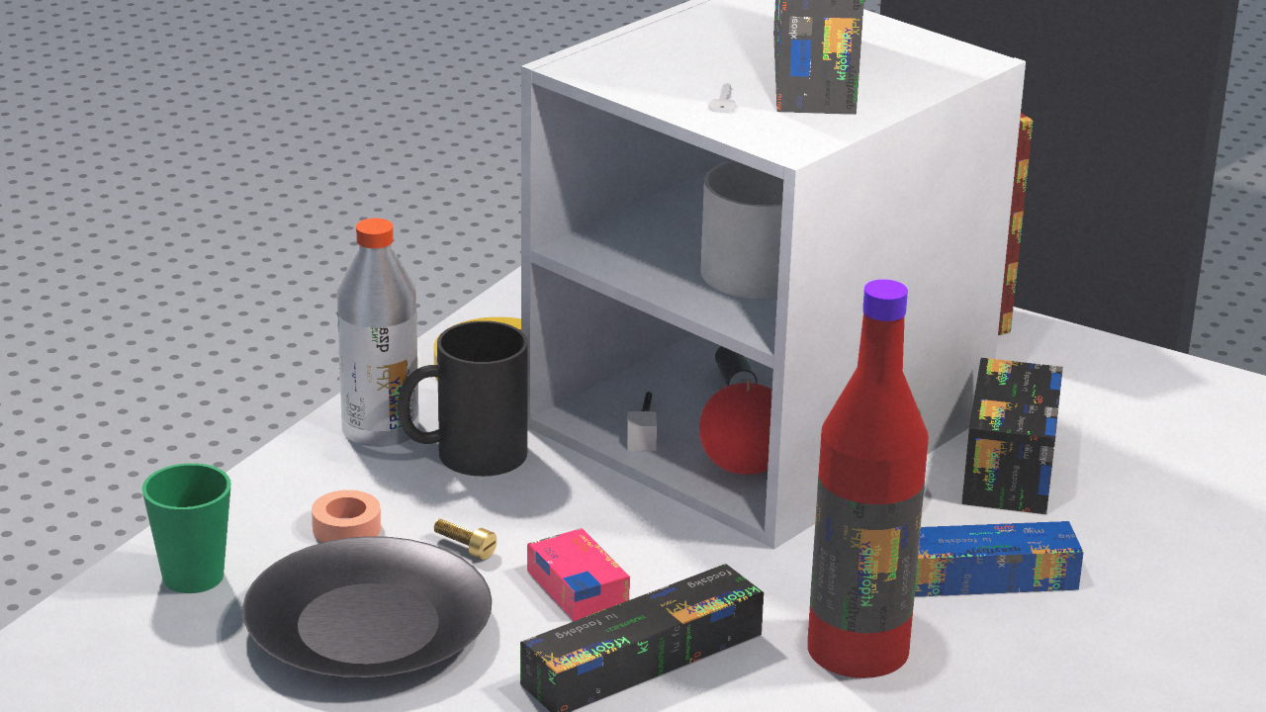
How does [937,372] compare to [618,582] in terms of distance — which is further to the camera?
[937,372]

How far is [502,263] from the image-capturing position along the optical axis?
4.198m

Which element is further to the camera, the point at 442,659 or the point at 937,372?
the point at 937,372

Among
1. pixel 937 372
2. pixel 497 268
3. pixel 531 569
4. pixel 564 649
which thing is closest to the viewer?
pixel 564 649

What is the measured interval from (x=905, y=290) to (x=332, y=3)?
3567 millimetres

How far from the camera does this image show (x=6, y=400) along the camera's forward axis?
3.775 meters

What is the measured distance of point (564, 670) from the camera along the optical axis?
1.827 metres

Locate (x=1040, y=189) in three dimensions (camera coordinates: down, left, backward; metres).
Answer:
(-0.241, -0.589, -3.733)

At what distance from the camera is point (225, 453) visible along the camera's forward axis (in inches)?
144.04

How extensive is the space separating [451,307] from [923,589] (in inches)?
84.82

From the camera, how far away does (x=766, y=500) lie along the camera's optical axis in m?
2.085

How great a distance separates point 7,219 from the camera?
169.38 inches

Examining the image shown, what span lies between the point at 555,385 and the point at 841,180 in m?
0.382

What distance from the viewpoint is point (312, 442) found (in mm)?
2170

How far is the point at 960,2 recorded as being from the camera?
3.675m

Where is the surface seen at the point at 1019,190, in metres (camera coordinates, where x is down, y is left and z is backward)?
(-0.147, -0.343, -2.295)

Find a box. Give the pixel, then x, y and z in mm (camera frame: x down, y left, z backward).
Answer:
(1012, 436), at (64, -303, -2067)

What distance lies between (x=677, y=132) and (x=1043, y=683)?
1.616 ft
